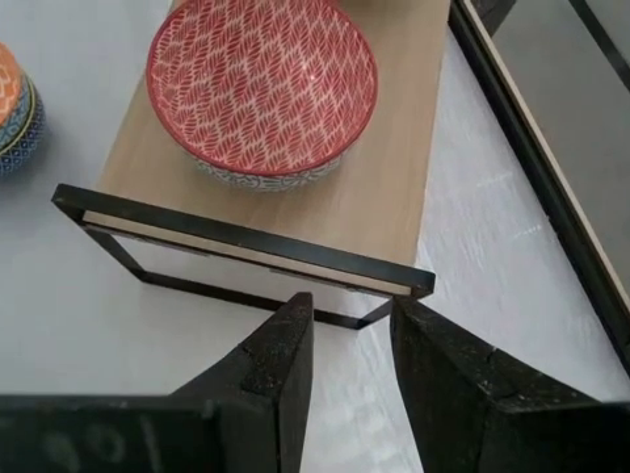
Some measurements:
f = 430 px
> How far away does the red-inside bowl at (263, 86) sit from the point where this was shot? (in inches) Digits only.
8.7
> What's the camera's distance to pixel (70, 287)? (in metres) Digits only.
0.380
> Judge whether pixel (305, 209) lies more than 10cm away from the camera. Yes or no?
yes
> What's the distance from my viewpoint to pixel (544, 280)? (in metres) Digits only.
0.444
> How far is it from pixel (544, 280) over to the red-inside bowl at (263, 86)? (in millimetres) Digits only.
369
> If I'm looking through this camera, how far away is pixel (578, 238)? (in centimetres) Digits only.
45.3
